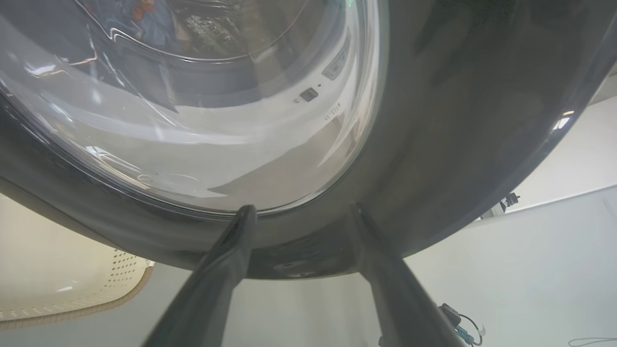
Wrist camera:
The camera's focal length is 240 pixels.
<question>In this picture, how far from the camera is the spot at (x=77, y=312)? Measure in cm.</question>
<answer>36.0 cm</answer>
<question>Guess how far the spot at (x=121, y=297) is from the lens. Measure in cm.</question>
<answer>39.7 cm</answer>
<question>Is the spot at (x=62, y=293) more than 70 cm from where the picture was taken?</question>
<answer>Nope</answer>
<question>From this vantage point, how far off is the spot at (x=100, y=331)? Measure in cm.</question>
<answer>38.1 cm</answer>
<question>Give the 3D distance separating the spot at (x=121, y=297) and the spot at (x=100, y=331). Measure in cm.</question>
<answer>6.4 cm</answer>
